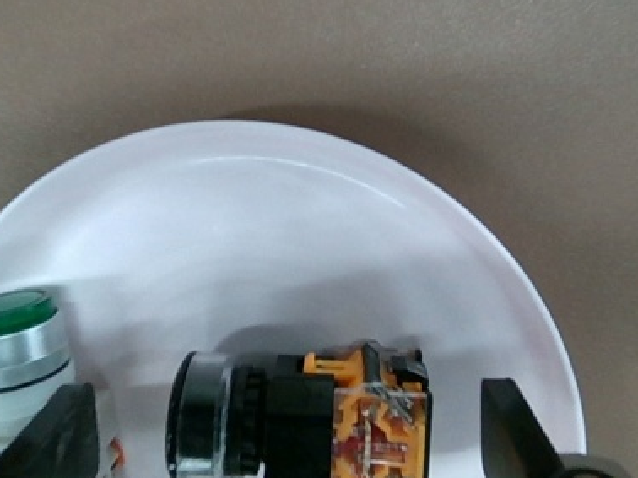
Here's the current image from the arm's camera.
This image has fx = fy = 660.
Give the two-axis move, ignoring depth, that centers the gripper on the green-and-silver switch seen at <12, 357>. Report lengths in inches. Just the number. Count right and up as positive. (-3.0, 0.1)
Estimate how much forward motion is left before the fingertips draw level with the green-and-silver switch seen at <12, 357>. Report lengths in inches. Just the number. 0.6
